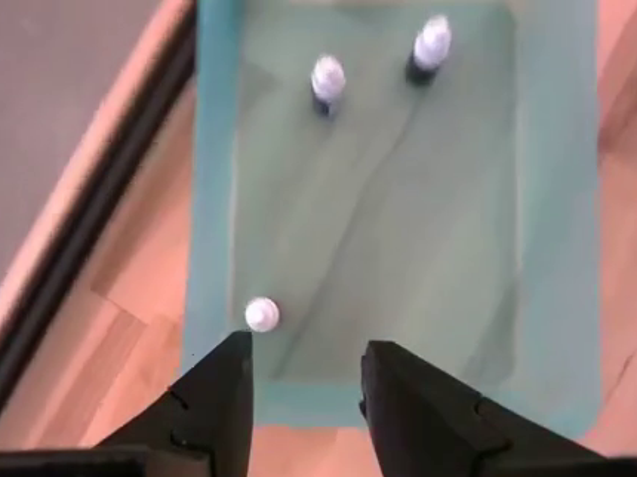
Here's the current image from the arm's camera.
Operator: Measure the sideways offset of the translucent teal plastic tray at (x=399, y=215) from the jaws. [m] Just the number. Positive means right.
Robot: 0.066
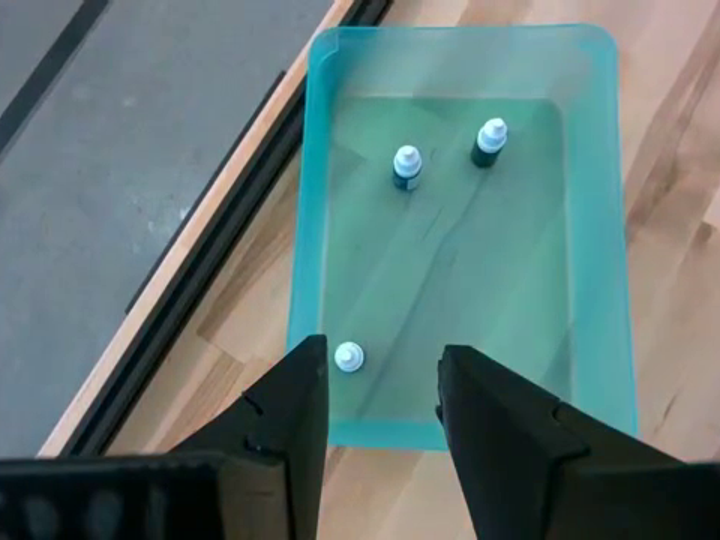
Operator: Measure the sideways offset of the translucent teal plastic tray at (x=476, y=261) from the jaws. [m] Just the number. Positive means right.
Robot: 0.080
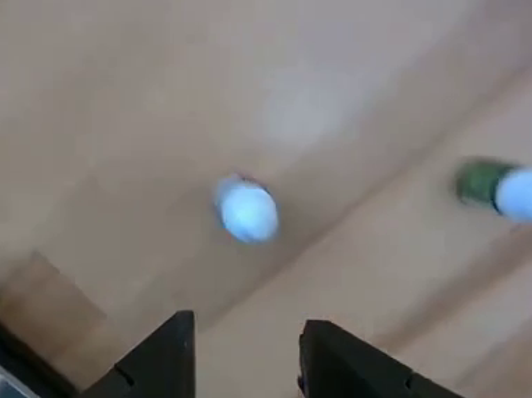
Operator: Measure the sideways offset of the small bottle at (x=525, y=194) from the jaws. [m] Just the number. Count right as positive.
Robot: 0.095
